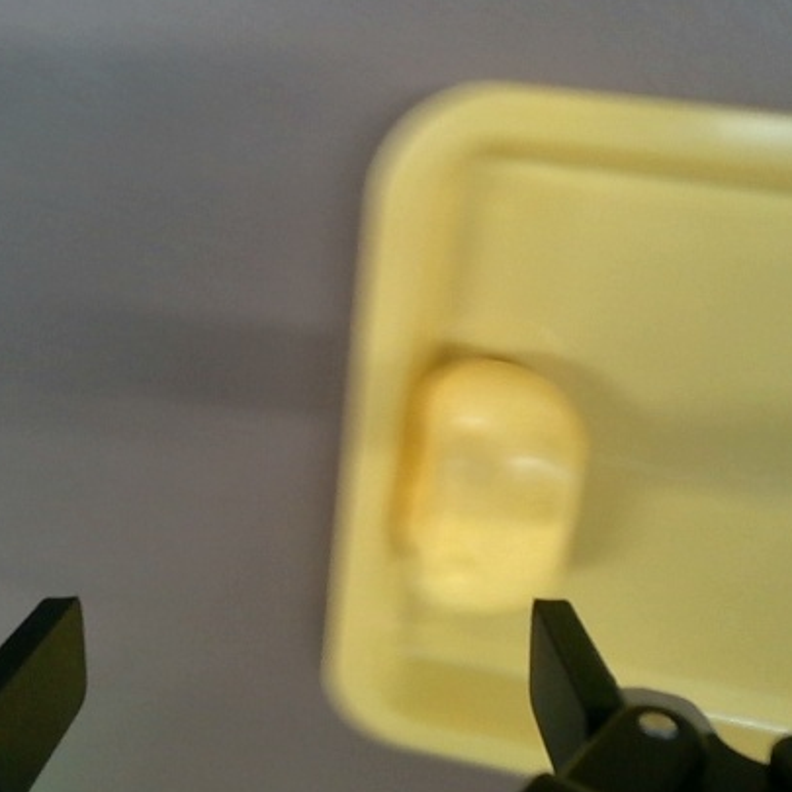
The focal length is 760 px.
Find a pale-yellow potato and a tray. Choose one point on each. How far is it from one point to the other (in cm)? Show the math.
Pale-yellow potato: pixel (493, 482), depth ≈ 25.1 cm
Tray: pixel (742, 276), depth ≈ 24.8 cm
Gap in the image plane ≈ 10.6 cm
Depth gap = 25.1 - 24.8 = 0.3 cm
Total distance = √(gap in the image plane² + depth gap²) = √(10.6² + 0.3²) = 10.6 cm
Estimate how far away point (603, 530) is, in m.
0.291
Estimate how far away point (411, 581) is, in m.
0.318
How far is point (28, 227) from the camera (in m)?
0.293
